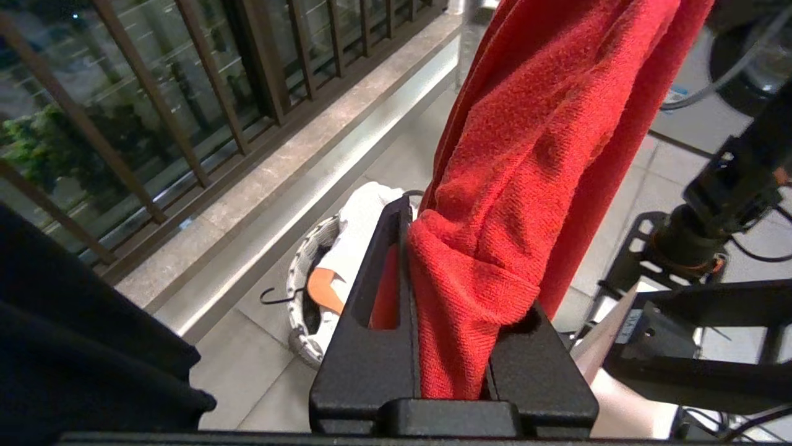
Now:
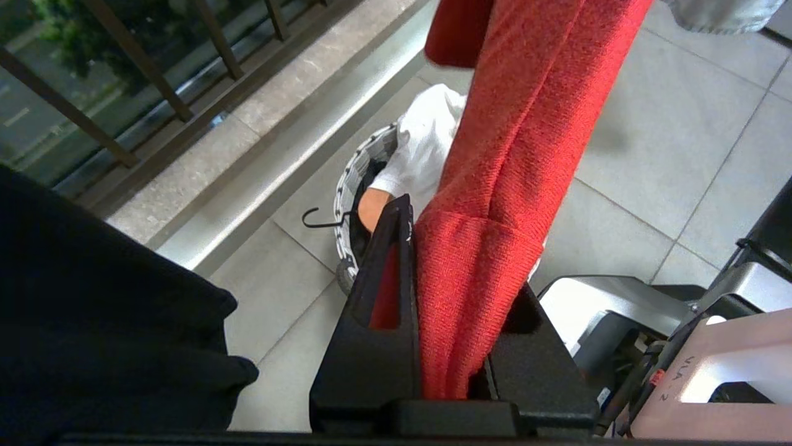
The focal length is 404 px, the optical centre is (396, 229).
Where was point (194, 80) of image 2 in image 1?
[169, 190]
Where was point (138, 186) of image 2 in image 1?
[114, 281]
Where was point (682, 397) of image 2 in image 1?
hidden
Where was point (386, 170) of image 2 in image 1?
[331, 252]
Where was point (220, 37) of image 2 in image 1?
[191, 154]
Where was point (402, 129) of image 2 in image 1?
[342, 218]
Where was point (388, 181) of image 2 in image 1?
[332, 261]
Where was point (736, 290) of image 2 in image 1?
[595, 319]
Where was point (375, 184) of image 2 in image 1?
[321, 264]
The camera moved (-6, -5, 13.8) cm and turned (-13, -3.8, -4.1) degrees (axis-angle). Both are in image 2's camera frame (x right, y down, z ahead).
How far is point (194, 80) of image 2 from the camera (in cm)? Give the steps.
Match in image 1: (169, 190)
Lens distortion: small
With the camera's turn undone = (169, 190) rotated by (13, 3.8, 4.1) degrees = (199, 81)
Disparity in x = 199 − 194 = 5 px, too small to triangulate
Estimated depth ≈ 73.9 cm
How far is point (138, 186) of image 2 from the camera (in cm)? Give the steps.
Match in image 1: (114, 281)
Lens distortion: small
With the camera's turn undone = (114, 281) rotated by (13, 3.8, 4.1) degrees = (152, 170)
Disparity in y = 170 − 186 = -16 px
Pixels from centre = 170 − 229 = -59 px
Depth = (focal length × move down − pixels from centre × move ahead) ÷ disparity = (404 × (-5) − (-59) × 13.8) ÷ (-16) = (-2020 − (-814.2)) ÷ (-16) = -1205.8 ÷ (-16) = 75.4 cm
